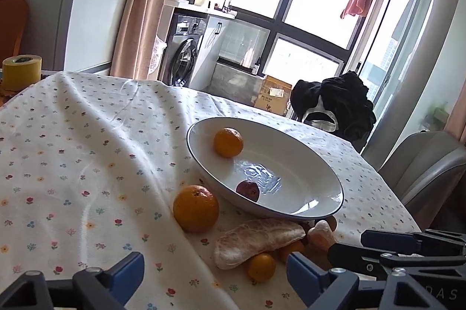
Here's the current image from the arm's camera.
Operator: depth check: the orange fruit segment at pixel [196, 208] vs the yellow tape roll at pixel [20, 69], which is farther
Robot: the yellow tape roll
Operator: From where this photo was taken, how far away is the white plate at pixel [299, 186] (millimeters)?
Robot: 373mm
Operator: I'm about to grab the orange fruit segment at pixel [196, 208]. How wide is it (millimeters)?
Robot: 42mm
